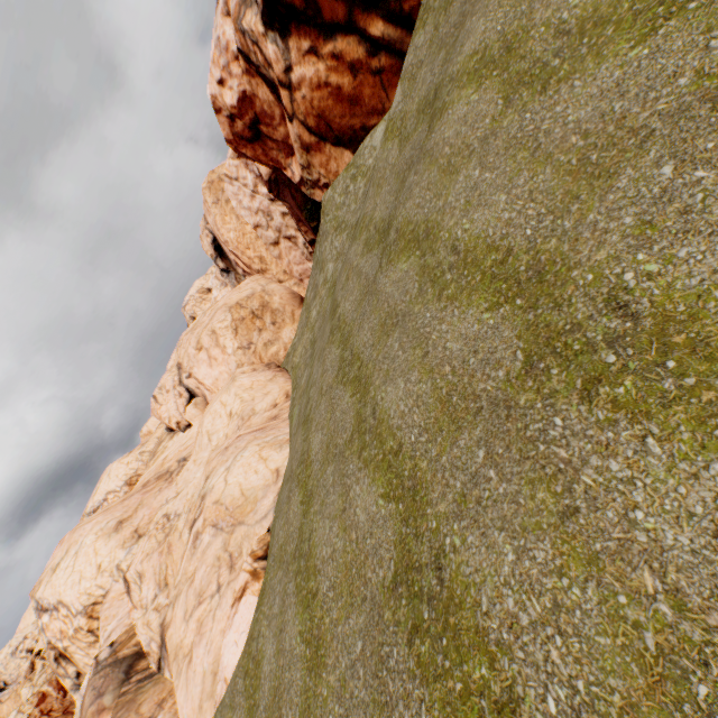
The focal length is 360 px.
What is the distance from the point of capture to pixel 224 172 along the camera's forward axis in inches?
2436

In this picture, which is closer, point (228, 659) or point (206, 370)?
point (228, 659)

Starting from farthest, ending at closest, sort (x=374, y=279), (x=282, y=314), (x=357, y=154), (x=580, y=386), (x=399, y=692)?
(x=282, y=314)
(x=357, y=154)
(x=374, y=279)
(x=399, y=692)
(x=580, y=386)

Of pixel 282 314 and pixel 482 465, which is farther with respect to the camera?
pixel 282 314

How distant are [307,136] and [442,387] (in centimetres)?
2317

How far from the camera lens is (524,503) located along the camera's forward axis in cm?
315

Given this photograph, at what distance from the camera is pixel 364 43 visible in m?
17.0

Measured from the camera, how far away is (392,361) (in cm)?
657

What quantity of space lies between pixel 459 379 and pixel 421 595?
8.22ft

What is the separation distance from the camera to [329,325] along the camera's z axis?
13.5 meters

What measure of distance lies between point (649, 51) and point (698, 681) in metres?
5.31

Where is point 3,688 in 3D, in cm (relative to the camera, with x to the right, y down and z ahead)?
(-7505, 6959, 7588)

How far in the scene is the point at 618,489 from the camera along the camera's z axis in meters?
2.56

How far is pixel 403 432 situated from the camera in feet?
17.8

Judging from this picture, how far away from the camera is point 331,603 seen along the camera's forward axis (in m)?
5.64

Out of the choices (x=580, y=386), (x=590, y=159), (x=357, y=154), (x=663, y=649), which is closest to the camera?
(x=663, y=649)

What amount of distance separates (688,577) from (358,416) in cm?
548

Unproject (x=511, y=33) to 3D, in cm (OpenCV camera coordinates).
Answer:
(251, -538, 593)

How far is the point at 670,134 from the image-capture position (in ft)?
10.4

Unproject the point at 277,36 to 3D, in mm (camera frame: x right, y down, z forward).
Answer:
(-4223, -16747, 18641)

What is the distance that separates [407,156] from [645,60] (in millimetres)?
6663

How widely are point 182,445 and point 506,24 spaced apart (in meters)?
39.0

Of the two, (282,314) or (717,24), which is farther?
(282,314)
